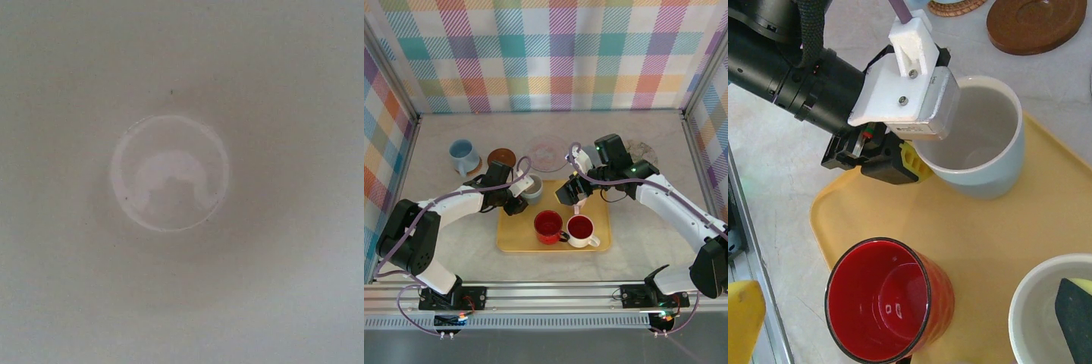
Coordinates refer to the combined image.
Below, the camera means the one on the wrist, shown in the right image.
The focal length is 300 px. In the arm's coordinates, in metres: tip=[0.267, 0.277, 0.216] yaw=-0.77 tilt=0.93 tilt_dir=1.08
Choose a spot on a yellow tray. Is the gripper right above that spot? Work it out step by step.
Yellow tray: pixel (1023, 220)
Where the gripper would land: (987, 308)
Error right in the picture ≈ 0.041 m
Error up in the picture ≈ 0.075 m
Picture right, in the arm's axes = (cos(yaw), sin(yaw)) = (cos(-0.77), sin(-0.77)) = (0.718, -0.696)
Picture up, in the arm's axes = (-sin(yaw), cos(yaw)) = (0.696, 0.718)
Move = error right × picture right + error up × picture up = 0.041 × (0.718, -0.696) + 0.075 × (0.696, 0.718) = (0.082, 0.025) m
New position = tip + move = (0.267, 0.277) + (0.082, 0.025) = (0.349, 0.302) m
Length of the move = √(0.082² + 0.025²) = 0.086 m
Lined up (within 0.02 m)? 0.086 ≥ 0.02, so no
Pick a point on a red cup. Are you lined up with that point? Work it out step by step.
Red cup: pixel (886, 303)
Where the gripper would land: (987, 308)
Error right in the picture ≈ -0.096 m
Error up in the picture ≈ 0.004 m
Picture right, in the arm's axes = (cos(yaw), sin(yaw)) = (cos(-0.77), sin(-0.77)) = (0.718, -0.696)
Picture up, in the arm's axes = (-sin(yaw), cos(yaw)) = (0.696, 0.718)
Move = error right × picture right + error up × picture up = -0.096 × (0.718, -0.696) + 0.004 × (0.696, 0.718) = (-0.066, 0.070) m
New position = tip + move = (0.267, 0.277) + (-0.066, 0.070) = (0.201, 0.347) m
Length of the move = √((-0.066)² + 0.070²) = 0.096 m
Lined up (within 0.02 m)? 0.096 ≥ 0.02, so no
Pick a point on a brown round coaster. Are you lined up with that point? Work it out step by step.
Brown round coaster: pixel (1036, 23)
Where the gripper would land: (987, 308)
Error right in the picture ≈ 0.092 m
Error up in the picture ≈ 0.305 m
Picture right, in the arm's axes = (cos(yaw), sin(yaw)) = (cos(-0.77), sin(-0.77)) = (0.718, -0.696)
Picture up, in the arm's axes = (-sin(yaw), cos(yaw)) = (0.696, 0.718)
Move = error right × picture right + error up × picture up = 0.092 × (0.718, -0.696) + 0.305 × (0.696, 0.718) = (0.278, 0.155) m
New position = tip + move = (0.267, 0.277) + (0.278, 0.155) = (0.545, 0.432) m
Length of the move = √(0.278² + 0.155²) = 0.318 m
Lined up (within 0.02 m)? 0.318 ≥ 0.02, so no
